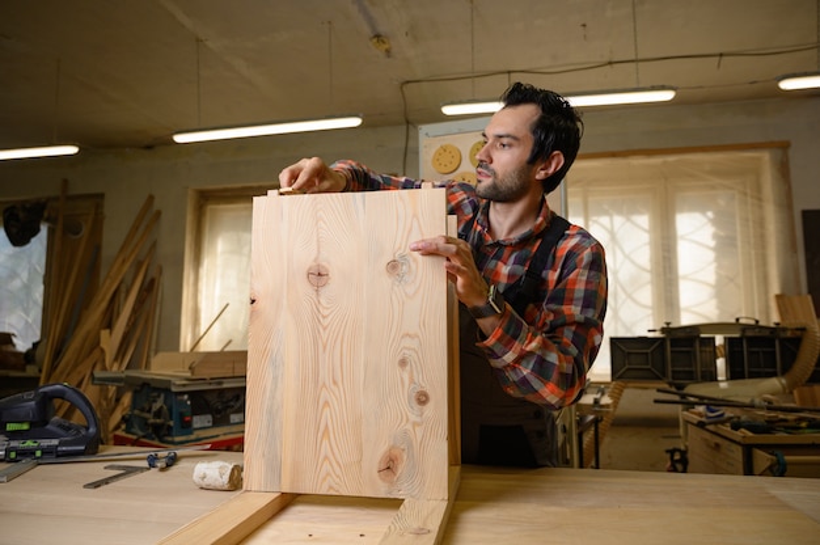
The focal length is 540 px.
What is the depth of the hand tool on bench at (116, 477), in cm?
128.6
